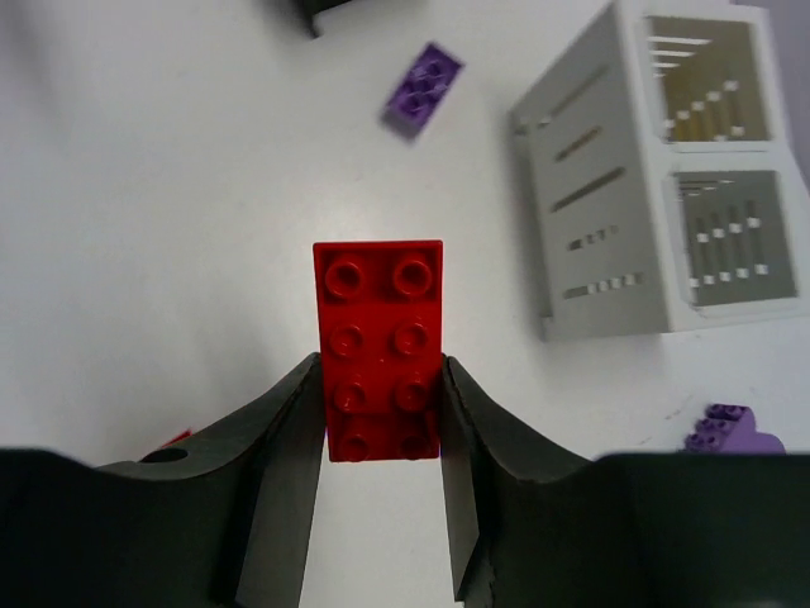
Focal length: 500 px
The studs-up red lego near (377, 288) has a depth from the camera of 5.1 inches.
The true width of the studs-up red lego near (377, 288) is 1.3 inches.
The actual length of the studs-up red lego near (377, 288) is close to 2.4 inches.
